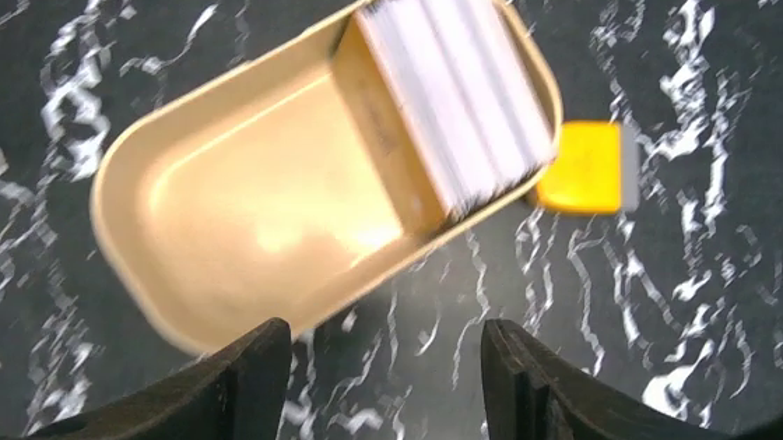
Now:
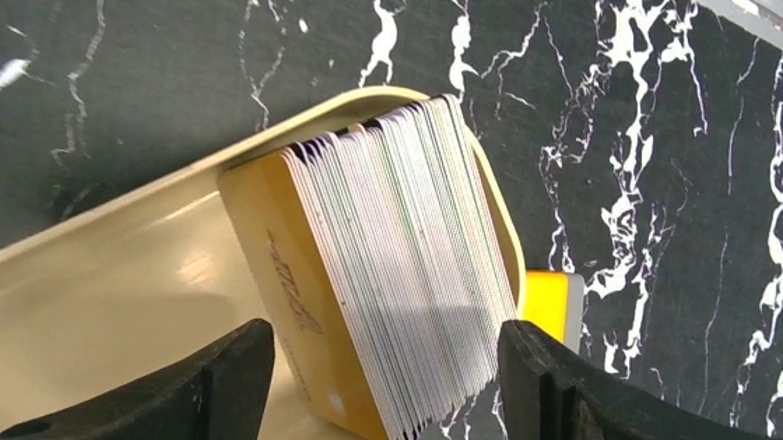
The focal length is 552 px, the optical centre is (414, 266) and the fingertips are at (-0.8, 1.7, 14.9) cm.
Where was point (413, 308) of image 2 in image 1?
[456, 110]
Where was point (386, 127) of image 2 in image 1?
out of view
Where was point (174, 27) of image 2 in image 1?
out of view
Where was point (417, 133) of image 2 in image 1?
out of view
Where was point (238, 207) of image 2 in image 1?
[342, 78]
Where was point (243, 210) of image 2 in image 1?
[344, 77]
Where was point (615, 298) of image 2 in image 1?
[687, 159]
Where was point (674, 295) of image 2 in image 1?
[758, 157]
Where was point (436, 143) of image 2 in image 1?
out of view
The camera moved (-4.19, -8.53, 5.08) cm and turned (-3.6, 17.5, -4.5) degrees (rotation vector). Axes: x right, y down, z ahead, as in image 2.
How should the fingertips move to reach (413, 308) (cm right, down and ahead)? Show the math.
In image 1: (456, 110)
Lens distortion: small
Without the rotation = (456, 110) rotated by (3.6, -17.5, 4.5) degrees = (299, 65)
Disparity in y = 65 - 308 = -243 px
Pixels from centre = 65 - 266 = -201 px
Depth = (focal length * move down - pixels from centre * move ahead) / disparity = (552 * (-8.53) - (-201) * 5.08) / (-243) = (-4708.56 - (-1021.08)) / (-243) = -3687.48 / (-243) = 15.2 cm
Right of the camera = (x - centre x) * depth / focal length = (413 - 414) * 15.2 / 552 = 0.0 cm
Down from the camera = (y - centre y) * depth / focal length = (308 - 266) * 15.2 / 552 = 1.2 cm
Offset = (right, down, depth) - fingertips = (0.0, 1.2, 15.2) - (-0.8, 1.7, 14.9) = (0.8, -0.5, 0.3) cm
Between the fingers? maybe
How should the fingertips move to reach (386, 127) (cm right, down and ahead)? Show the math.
In image 1: out of view, so can't triangulate
Depth by eye ≈ 14.4 cm
Right of the camera = (x - centre x) * depth / focal length = (386 - 414) * 14.4 / 552 = -0.7 cm
Down from the camera = (y - centre y) * depth / focal length = (127 - 266) * 14.4 / 552 = -3.6 cm
Offset = (right, down, depth) - fingertips = (-0.7, -3.6, 14.4) - (-0.8, 1.7, 14.9) = (0.1, -5.3, -0.5) cm
Between the fingers? no
